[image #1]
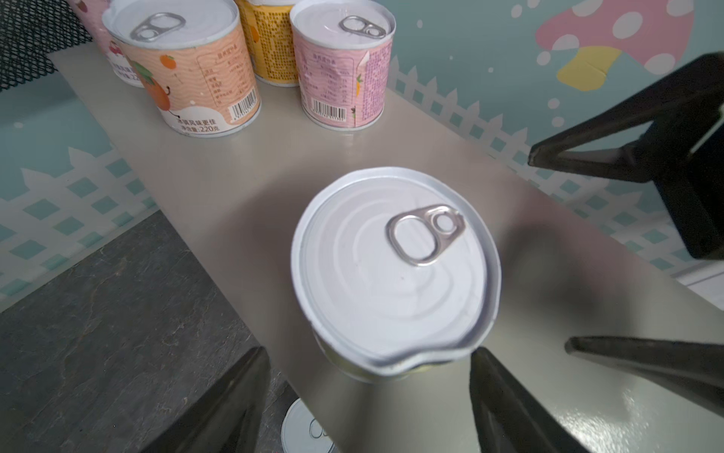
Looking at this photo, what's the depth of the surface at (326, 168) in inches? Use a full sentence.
The z-distance from the camera to the surface at (326, 168) is 7.5 inches.
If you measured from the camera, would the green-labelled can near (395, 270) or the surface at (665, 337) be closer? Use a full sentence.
Of the green-labelled can near (395, 270) and the surface at (665, 337), the lower depth value goes to the green-labelled can near (395, 270).
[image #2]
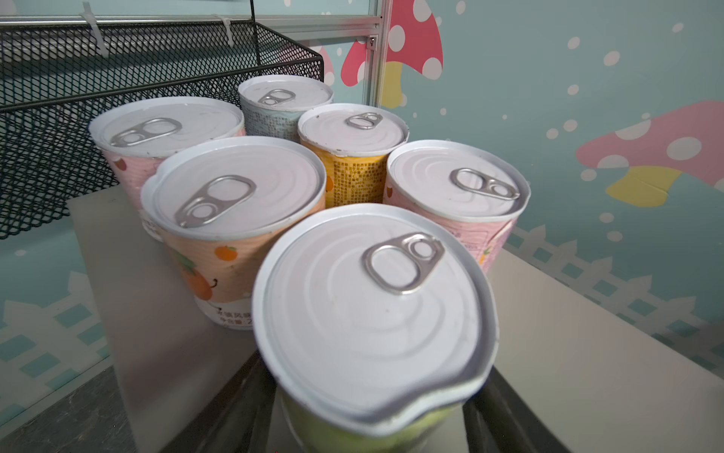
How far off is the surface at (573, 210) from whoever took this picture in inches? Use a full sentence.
The depth of the surface at (573, 210) is 19.5 inches.
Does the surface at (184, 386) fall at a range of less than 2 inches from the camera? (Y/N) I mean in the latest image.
N
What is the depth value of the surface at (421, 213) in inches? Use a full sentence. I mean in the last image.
The range from the camera to the surface at (421, 213) is 4.6 inches.
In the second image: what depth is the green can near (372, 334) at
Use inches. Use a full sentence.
Measured from the camera, the green can near (372, 334) is 2.7 inches away.
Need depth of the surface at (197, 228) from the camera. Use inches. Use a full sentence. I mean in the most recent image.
From where the picture was taken, the surface at (197, 228) is about 3.6 inches away.
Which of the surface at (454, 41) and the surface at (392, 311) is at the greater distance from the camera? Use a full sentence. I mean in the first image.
Checking the surface at (454, 41) against the surface at (392, 311), the farther from the camera turns out to be the surface at (454, 41).
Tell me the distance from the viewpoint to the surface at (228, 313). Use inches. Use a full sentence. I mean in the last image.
The surface at (228, 313) has a depth from the camera of 4.7 inches.
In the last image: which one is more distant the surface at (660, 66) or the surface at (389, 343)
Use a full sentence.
For the surface at (660, 66) versus the surface at (389, 343), the deeper object is the surface at (660, 66).
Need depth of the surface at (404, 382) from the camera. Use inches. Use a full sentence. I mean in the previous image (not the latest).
The distance from the camera to the surface at (404, 382) is 4.9 inches.
